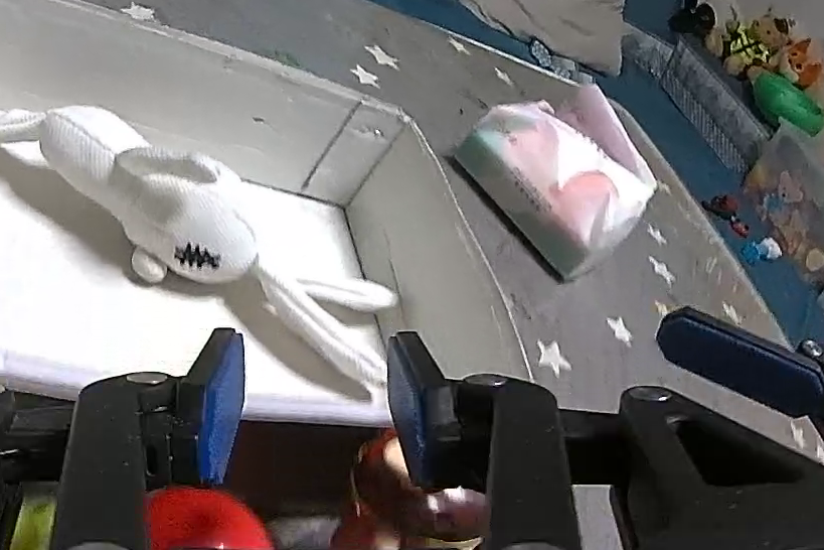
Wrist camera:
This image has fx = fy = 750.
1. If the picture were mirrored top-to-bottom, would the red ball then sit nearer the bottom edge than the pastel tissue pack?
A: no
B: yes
A
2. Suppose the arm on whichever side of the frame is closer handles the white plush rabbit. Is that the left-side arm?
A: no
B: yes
B
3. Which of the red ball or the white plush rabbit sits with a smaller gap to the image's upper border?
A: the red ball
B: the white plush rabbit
B
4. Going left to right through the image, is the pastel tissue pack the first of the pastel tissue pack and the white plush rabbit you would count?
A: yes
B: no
B
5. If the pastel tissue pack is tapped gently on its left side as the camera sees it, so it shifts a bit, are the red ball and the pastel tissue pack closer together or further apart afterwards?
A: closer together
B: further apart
B
